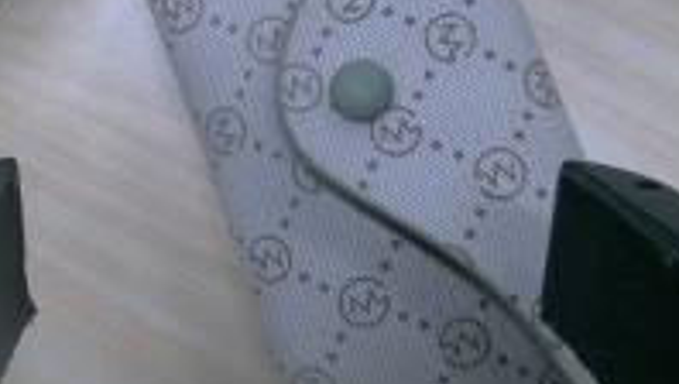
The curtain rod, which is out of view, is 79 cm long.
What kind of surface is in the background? It is a pale surface with a light wood grain.
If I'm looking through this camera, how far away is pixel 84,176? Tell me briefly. The image puts pixel 84,176 at a depth of 0.152 m.
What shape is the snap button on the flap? Round
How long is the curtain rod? The curtain rod is 79 cm long.
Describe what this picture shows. A light grey case or pouch with a repeating circled-letter pattern and a green snap button lies on a pale wood-grain surface, between two dark gripper fingers.
